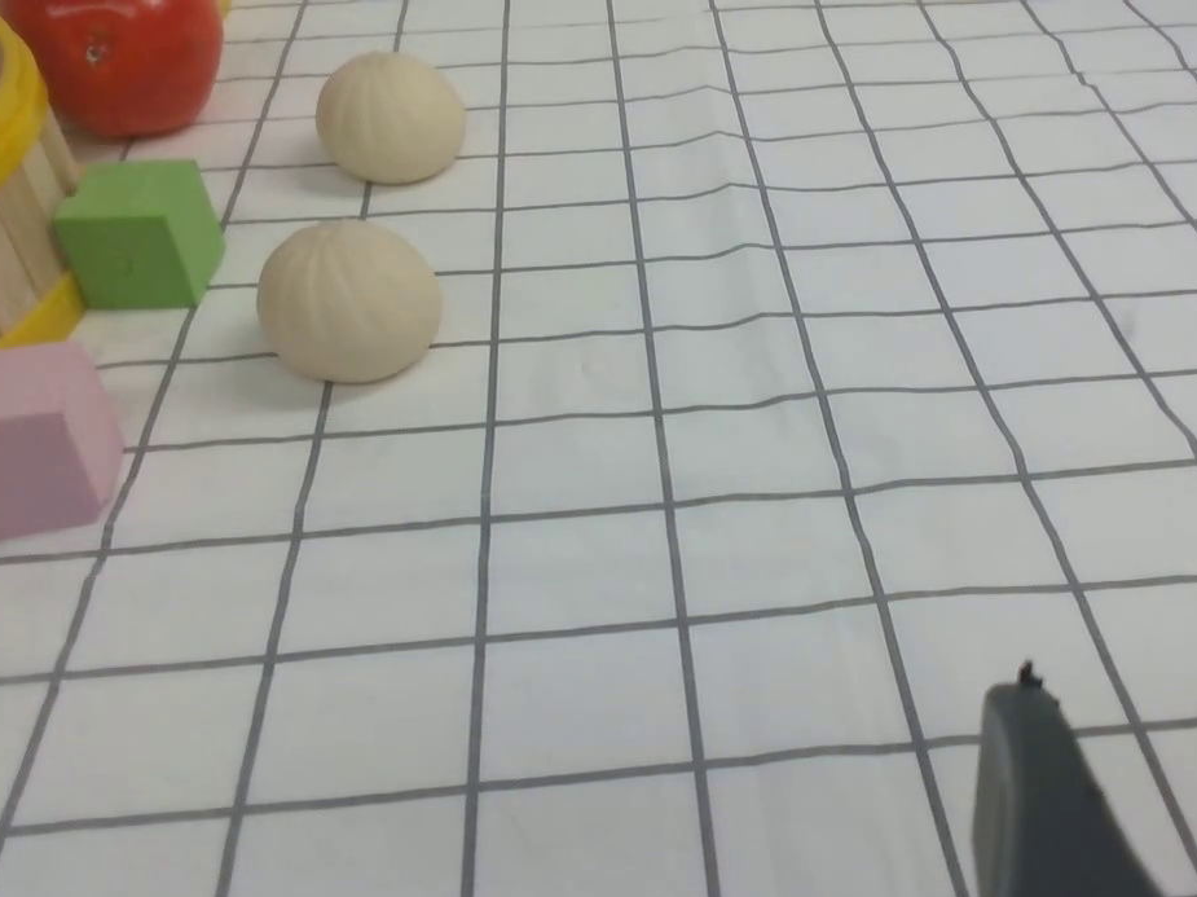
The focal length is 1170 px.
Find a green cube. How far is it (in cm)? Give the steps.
Pixel: (140, 237)
Opposite edges: (136, 162), (141, 307)
Size in the image = sqrt((141 - 136)^2 + (307 - 162)^2) = 145 px
Real size: about 4.6 cm
Distance = focal length * real size / size in the image = 1170 * 4.6 / 145 = 37.1 cm
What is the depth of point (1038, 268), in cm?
39.0
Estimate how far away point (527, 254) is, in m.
0.40
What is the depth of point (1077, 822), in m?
0.09
